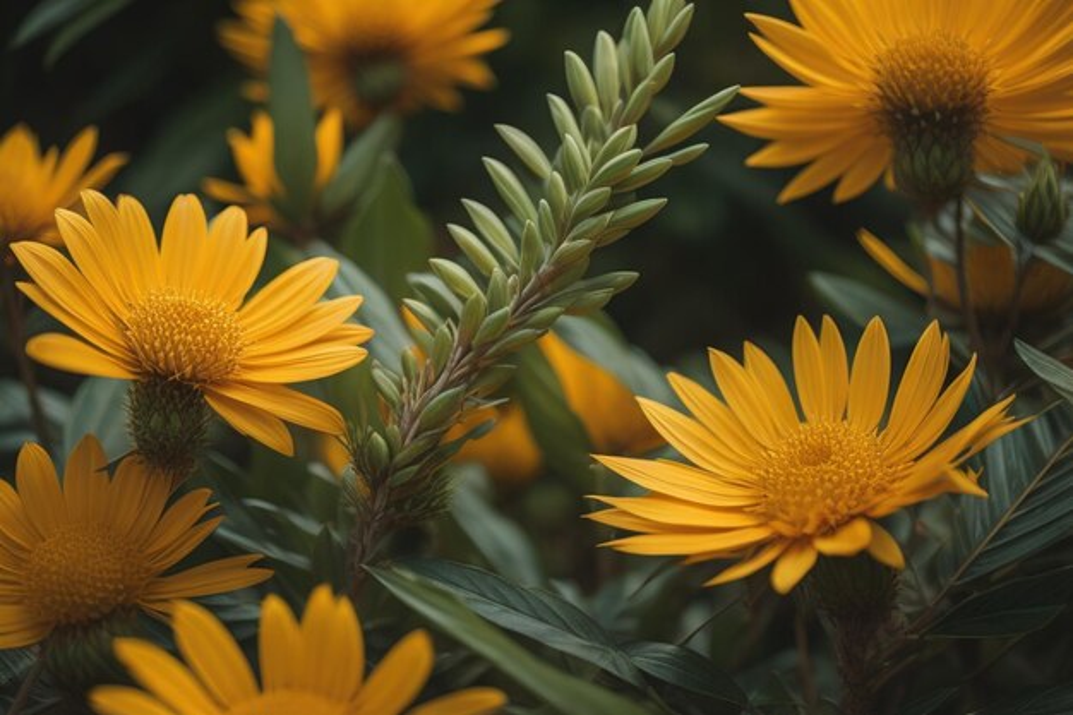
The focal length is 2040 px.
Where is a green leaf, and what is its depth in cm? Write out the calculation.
Position in the image: (530, 614)
Opposite edges: (407, 561), (643, 678)
Size in pixels = √((643 − 407)² + (678 − 561)²) = 263 px
Real size ≈ 4.1 cm
Depth = focal length × real size / size in pixels = 2040 × 4.1 / 263 = 31.8 cm
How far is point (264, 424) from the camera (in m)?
0.327
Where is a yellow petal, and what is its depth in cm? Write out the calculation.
Position in the image: (869, 378)
Opposite edges: (864, 429), (876, 318)
Size in pixels = √((876 − 864)² + (429 − 318)²) = 112 px
Real size ≈ 1.8 cm
Depth = focal length × real size / size in pixels = 2040 × 1.8 / 112 = 32.8 cm
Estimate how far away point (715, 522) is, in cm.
31.0
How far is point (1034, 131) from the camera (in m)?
0.352
